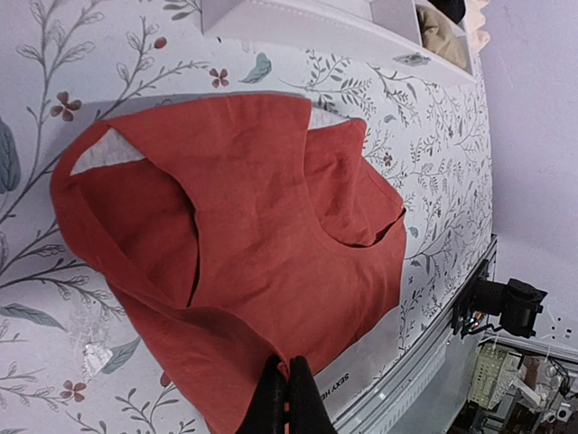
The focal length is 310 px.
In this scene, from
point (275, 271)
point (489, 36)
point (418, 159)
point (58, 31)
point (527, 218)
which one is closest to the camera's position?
point (58, 31)

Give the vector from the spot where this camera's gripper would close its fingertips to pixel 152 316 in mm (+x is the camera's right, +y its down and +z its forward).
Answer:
(-59, -7, 27)

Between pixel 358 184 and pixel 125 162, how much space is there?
16.6 centimetres

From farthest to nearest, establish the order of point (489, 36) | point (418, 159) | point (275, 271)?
1. point (489, 36)
2. point (418, 159)
3. point (275, 271)

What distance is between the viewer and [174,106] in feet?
0.441

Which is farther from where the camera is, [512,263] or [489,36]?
[512,263]

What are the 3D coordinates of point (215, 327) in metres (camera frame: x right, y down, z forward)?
(-0.026, 0.042, 0.104)

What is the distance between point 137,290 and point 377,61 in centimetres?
24.5

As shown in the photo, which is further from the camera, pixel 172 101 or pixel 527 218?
pixel 527 218

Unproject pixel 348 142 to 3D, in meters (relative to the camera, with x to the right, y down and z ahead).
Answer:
(0.042, -0.047, 0.201)

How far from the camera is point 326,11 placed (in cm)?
13.7

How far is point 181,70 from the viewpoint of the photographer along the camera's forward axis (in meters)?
0.142

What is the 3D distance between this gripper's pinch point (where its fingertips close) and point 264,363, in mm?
9

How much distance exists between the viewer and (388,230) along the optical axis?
26.7cm

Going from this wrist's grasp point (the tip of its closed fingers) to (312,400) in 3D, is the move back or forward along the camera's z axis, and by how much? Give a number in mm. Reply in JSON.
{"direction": "back", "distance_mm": 27}

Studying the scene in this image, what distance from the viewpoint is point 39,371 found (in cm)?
10.3

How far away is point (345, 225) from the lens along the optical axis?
0.723 feet

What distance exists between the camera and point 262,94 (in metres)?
0.165

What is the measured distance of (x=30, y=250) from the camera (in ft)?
0.338

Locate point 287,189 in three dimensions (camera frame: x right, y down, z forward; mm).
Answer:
(1, -14, 184)

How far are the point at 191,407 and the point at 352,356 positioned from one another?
0.160 m

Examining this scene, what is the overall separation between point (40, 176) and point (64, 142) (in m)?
0.019

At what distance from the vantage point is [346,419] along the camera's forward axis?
0.896 feet

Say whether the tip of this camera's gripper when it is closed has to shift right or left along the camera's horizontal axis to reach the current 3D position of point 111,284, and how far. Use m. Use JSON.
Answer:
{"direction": "left", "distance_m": 0.080}

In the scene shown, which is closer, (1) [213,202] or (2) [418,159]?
(1) [213,202]

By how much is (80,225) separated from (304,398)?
112 mm

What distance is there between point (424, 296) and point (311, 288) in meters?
0.216
